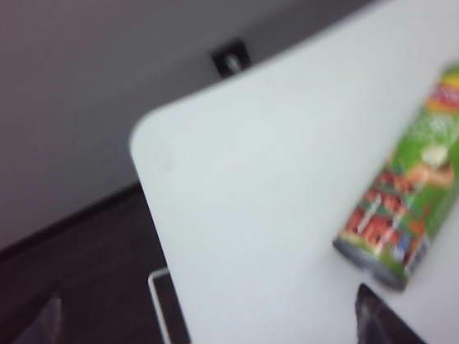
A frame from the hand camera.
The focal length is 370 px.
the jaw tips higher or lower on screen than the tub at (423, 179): Lower.
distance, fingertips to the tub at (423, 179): 267 mm.
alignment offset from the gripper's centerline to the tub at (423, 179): Right 155 mm, down 95 mm.
